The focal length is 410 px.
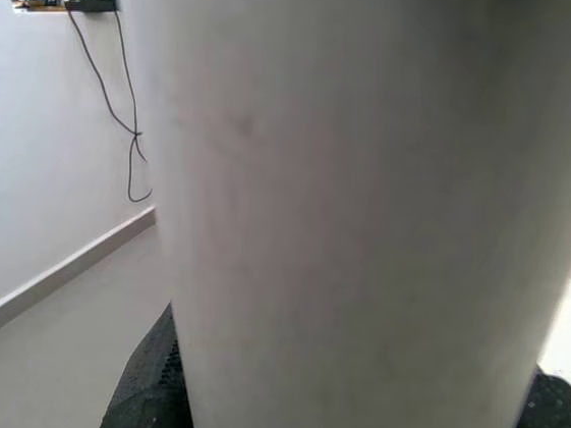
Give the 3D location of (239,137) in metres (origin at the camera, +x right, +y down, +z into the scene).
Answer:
(-0.005, -0.009, 0.048)

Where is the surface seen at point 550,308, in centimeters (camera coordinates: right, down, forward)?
(3.8, 1.3, 5.9)

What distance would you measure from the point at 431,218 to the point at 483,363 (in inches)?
0.99

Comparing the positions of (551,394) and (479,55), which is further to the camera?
(551,394)

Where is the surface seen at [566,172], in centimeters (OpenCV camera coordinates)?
(3.3, -0.5, 4.9)

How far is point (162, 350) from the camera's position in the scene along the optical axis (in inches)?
2.69

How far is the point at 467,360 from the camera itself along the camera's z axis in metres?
0.057

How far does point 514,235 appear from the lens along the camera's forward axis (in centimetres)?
5.0

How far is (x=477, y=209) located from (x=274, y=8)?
3.1 cm

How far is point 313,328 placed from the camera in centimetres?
5.5

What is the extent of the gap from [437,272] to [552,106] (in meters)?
0.022

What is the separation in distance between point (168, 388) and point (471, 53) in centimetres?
6.0

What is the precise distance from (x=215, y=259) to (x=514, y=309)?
40 millimetres

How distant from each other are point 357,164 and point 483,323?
0.093ft

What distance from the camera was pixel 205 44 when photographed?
1.80 inches

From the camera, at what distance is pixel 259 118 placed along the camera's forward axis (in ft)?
0.152

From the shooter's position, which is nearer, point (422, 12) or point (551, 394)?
point (422, 12)

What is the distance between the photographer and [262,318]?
5.6 centimetres

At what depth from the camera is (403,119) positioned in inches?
1.73

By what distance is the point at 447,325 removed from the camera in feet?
0.177
